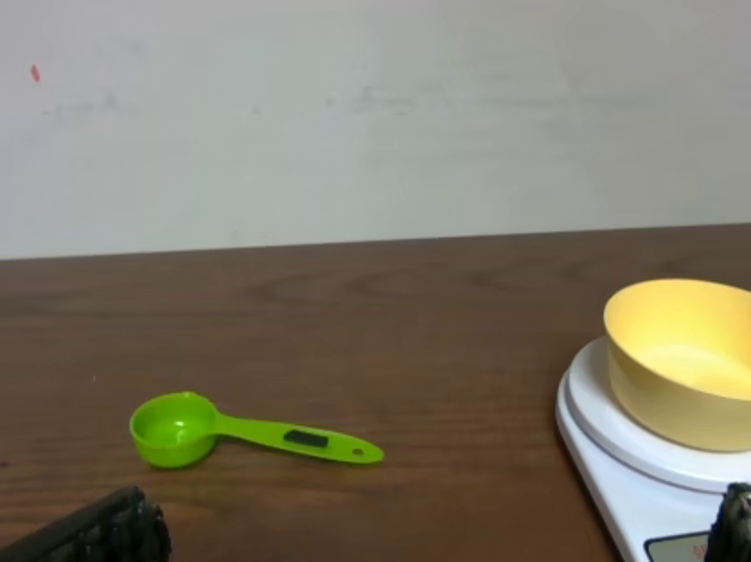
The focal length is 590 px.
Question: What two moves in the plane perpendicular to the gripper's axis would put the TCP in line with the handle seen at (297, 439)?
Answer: Left by 3.3 in and down by 5.2 in

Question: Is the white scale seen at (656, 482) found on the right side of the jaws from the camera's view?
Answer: Yes

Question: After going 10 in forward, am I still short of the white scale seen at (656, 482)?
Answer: No

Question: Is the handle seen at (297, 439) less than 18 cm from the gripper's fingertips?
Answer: No

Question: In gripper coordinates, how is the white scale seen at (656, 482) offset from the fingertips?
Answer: Right by 4.3 in, down by 5.2 in and forward by 6.3 in

